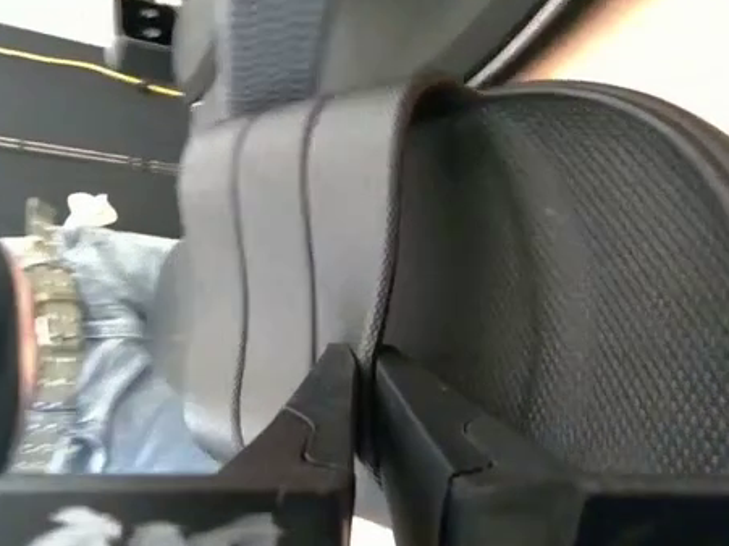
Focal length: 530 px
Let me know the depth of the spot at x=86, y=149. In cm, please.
214.3cm.

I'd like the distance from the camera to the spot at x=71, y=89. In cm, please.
212.6cm.

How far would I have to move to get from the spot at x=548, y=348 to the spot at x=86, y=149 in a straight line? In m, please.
2.443m.

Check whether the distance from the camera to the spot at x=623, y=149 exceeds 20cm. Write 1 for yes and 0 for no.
0

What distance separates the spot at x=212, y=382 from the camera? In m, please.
0.139m.

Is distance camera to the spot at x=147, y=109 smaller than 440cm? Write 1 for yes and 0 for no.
1

